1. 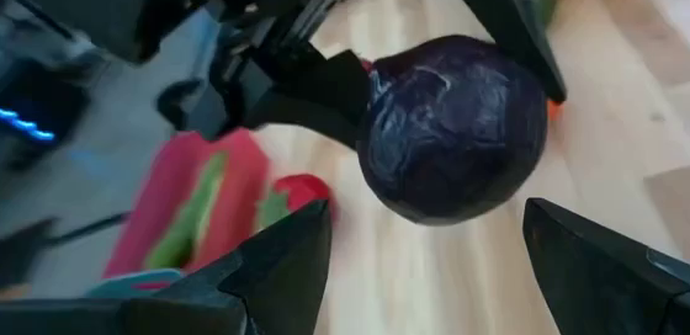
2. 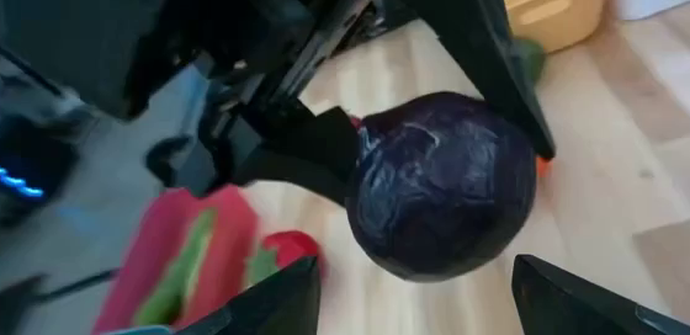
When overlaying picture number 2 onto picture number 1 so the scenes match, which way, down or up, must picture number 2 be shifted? Up
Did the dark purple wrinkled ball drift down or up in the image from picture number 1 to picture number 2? Down
